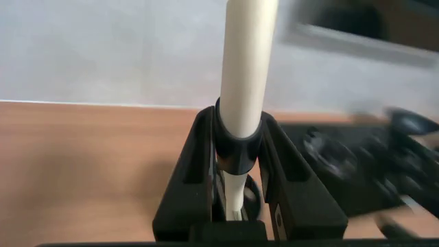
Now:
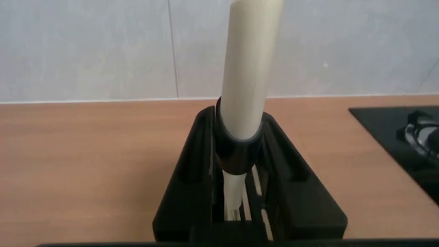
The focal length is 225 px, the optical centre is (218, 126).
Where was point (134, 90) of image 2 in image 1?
[104, 94]
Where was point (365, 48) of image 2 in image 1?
[293, 81]
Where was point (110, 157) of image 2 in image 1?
[94, 159]
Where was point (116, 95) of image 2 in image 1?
[86, 96]
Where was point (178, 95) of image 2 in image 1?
[145, 102]
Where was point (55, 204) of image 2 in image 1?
[54, 200]
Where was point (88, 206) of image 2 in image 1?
[84, 201]
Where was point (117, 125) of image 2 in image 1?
[94, 129]
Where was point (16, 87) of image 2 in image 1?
out of view
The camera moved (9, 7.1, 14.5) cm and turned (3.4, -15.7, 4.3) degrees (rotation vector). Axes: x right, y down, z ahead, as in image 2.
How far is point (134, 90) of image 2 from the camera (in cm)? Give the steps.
In image 1: (104, 94)
Lens distortion: small
Without the rotation = (104, 94) rotated by (-3.4, 15.7, -4.3) degrees = (173, 115)
Parallax in x = 173 − 134 = 39 px
Pixels from centre = 173 − 218 = -45 px
Depth = (focal length × move right − pixels from centre × move ahead) / parallax = (225 × 9 − (-45) × 14.5) / 39 = (2025 − (-652.5)) / 39 = 2677.5 / 39 = 68.7 cm
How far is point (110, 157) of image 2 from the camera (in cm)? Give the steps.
In image 1: (94, 159)
Lens distortion: small
Without the rotation = (94, 159) rotated by (-3.4, 15.7, -4.3) degrees = (167, 175)
Parallax in x = 167 − 110 = 57 px
Pixels from centre = 167 − 218 = -51 px
Depth = (focal length × move right − pixels from centre × move ahead) / parallax = (225 × 9 − (-51) × 14.5) / 57 = (2025 − (-739.5)) / 57 = 2764.5 / 57 = 48.5 cm
